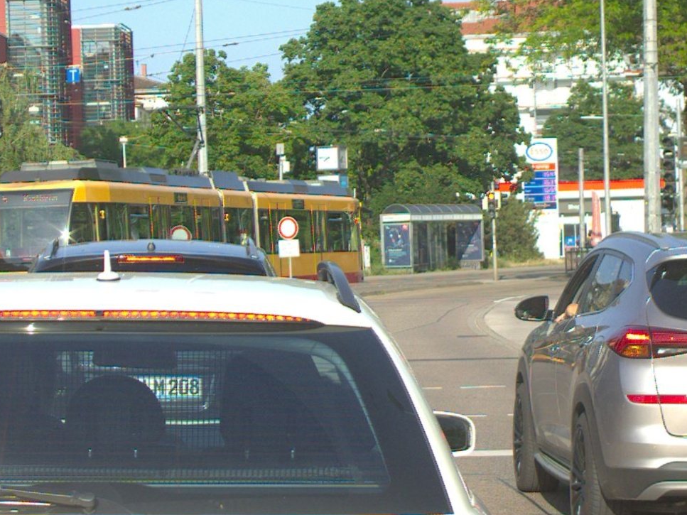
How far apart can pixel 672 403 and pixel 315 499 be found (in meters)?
7.65

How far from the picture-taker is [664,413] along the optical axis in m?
12.2

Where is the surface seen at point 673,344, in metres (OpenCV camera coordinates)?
(1.63, 0.43, 12.04)

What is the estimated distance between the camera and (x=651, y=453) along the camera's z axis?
1202 centimetres

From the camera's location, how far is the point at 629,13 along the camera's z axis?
7200 cm

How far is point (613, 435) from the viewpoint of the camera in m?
12.4

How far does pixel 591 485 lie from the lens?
13.0m

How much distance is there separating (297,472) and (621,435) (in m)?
7.66

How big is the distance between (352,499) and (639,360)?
25.3 feet

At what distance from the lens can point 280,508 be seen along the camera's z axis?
4.51 metres

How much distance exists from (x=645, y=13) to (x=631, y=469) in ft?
196

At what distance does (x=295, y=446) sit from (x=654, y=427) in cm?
774

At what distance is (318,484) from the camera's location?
451 cm

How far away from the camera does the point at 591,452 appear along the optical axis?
13.0 m

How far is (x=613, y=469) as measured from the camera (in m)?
12.3

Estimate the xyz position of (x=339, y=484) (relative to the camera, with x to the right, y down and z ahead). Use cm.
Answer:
(-1, 42, 454)

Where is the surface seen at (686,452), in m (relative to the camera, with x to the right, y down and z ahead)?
(1.68, 0.95, 11.95)

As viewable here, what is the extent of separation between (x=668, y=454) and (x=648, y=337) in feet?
1.91
